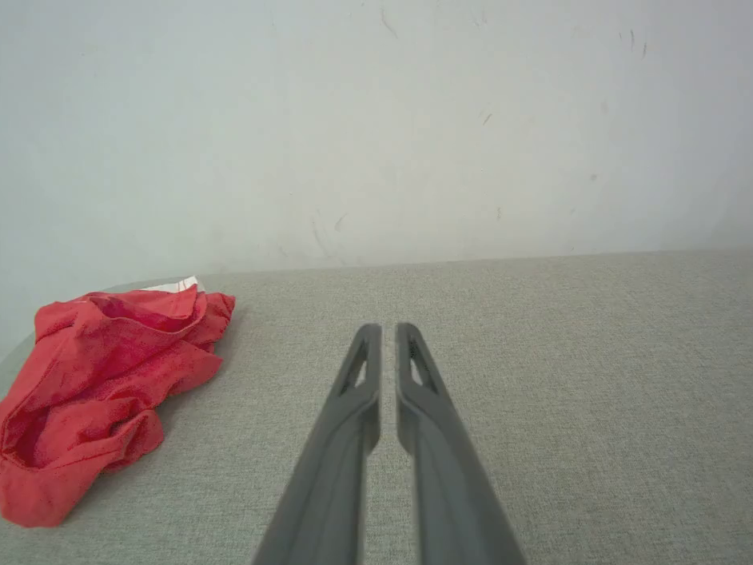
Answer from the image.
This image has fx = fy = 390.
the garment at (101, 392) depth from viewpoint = 25 centimetres
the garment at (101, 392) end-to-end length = 18 centimetres
